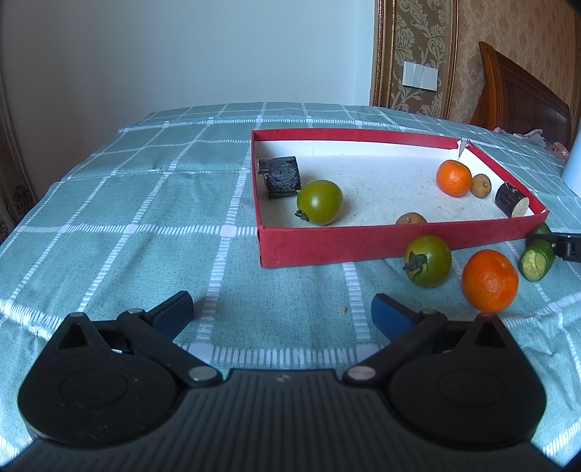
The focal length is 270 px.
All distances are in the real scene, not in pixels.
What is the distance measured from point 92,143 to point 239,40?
1.866 feet

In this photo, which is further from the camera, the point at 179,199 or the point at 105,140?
the point at 105,140

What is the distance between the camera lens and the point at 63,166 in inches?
27.27

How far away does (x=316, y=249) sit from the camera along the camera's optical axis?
172 millimetres

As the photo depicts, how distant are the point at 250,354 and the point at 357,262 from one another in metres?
0.098

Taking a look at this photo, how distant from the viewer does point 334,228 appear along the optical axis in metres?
0.160

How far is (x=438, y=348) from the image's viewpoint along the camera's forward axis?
0.083 metres

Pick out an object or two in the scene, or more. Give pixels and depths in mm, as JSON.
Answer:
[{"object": "cloth", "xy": [145, 218], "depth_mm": 226}, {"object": "tomato", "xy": [429, 260], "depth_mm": 151}, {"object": "red box", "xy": [327, 247], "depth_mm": 171}]

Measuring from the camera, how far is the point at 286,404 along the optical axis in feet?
0.164

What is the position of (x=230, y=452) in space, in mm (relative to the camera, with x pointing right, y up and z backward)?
(-9, -40, -36)

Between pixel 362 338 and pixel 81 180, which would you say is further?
pixel 81 180

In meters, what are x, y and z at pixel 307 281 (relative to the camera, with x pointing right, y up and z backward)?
(0.016, -0.034, -0.172)

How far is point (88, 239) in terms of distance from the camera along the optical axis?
20.0 centimetres

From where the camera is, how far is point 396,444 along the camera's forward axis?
0.118 ft

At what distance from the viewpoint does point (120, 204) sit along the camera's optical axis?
0.243 meters

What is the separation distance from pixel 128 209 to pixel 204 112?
387mm

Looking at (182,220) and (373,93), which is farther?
(373,93)

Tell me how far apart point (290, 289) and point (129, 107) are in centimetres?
81.0
